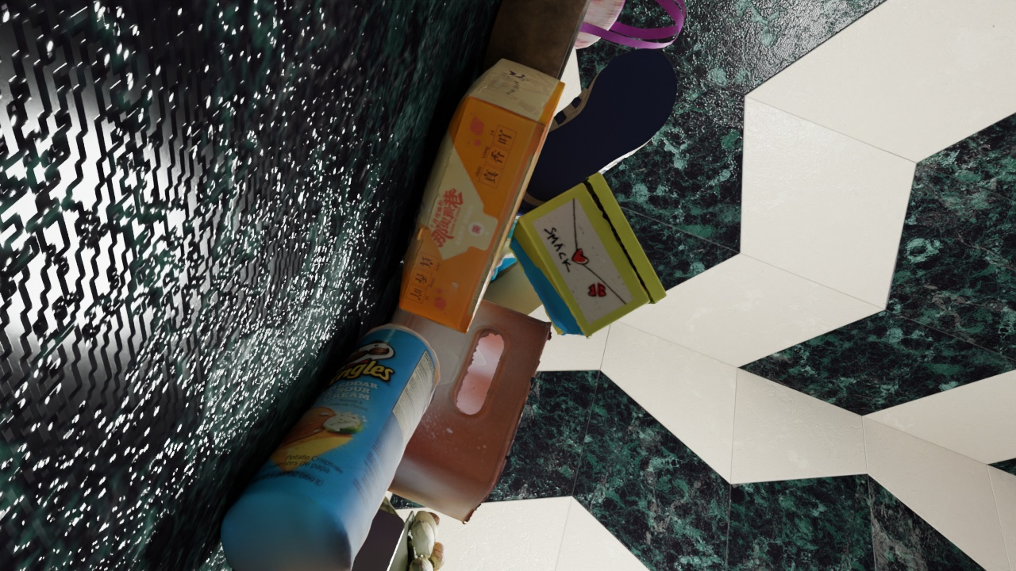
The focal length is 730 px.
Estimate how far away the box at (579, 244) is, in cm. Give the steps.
Edge pixels: (548, 200), (614, 321)
Physical size ≈ 13.1 cm
Apparent size = √((614 - 548)² + (321 - 200)²) = 138 px
Distance = focal length × physical size / apparent size = 730 × 13.1 / 138 = 69.3 cm
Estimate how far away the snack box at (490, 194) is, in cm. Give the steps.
Edge pixels: (523, 64), (427, 319)
Physical size ≈ 23.3 cm
Apparent size = √((523 - 427)² + (319 - 64)²) = 272 px
Distance = focal length × physical size / apparent size = 730 × 23.3 / 272 = 62.5 cm
